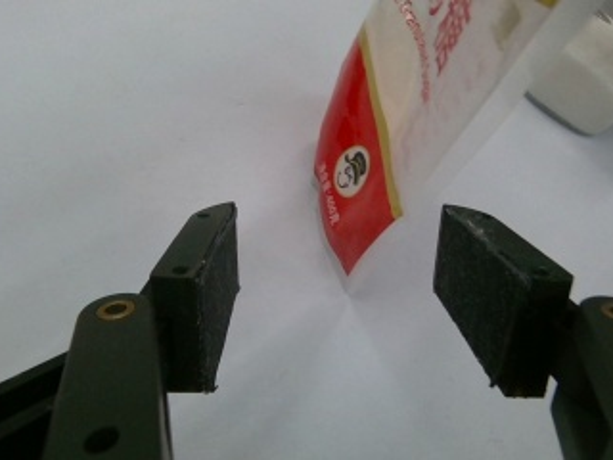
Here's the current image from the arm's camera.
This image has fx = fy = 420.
The range from the camera to the white container @ (598, 87) is 26.5 cm.
Pixel (361, 119) lies at roughly 16.7 cm from the camera.
In the real scene, pixel (361, 119) and the white container @ (598, 87) are separated by 19.6 cm, point to point.
Measured in 3D, the distance from pixel (361, 418) to pixel (161, 127) is 17.0 cm.
The z-distance from the camera to pixel (286, 326) is 17.7 cm.
Pixel (286, 326) lies at a distance from pixel (148, 100) of about 14.4 cm.
